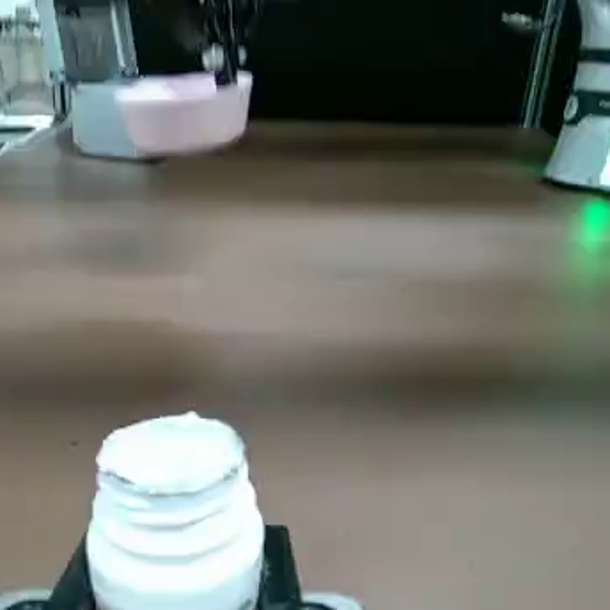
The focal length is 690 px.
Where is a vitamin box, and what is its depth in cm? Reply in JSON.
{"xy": [172, 573], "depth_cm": 11.8}
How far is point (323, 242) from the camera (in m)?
0.79
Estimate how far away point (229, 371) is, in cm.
50.3
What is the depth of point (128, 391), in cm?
47.5
